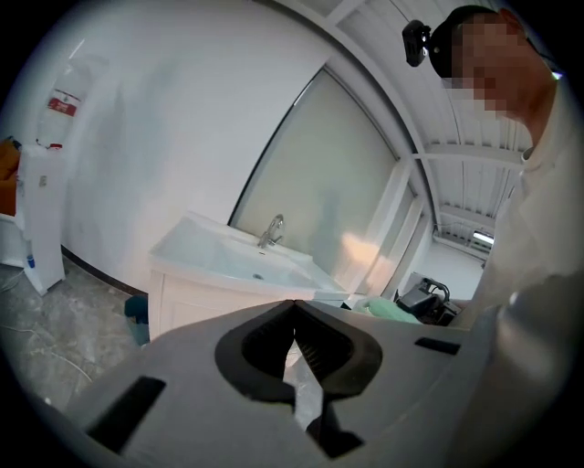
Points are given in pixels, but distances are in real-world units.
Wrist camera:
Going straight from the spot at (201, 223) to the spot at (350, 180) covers 137.9cm.
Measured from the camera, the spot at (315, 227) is 129.0cm away.
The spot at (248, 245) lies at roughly 82.6cm from the camera.
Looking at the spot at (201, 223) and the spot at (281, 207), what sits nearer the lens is the spot at (201, 223).
